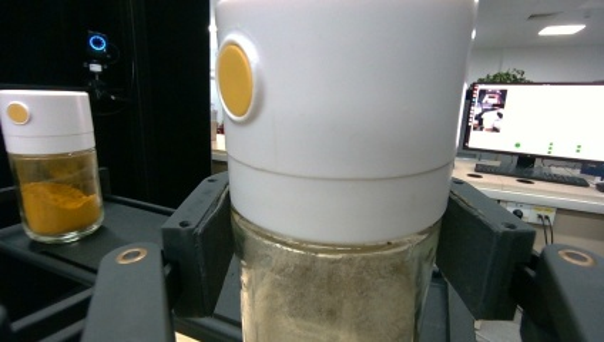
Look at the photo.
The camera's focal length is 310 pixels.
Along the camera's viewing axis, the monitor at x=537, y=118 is 54.3 in out.
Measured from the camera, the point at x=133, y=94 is 51.2 in away.
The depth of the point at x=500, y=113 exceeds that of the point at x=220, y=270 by 53.8 in.
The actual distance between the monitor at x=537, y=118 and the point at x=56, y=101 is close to 67.0 in.
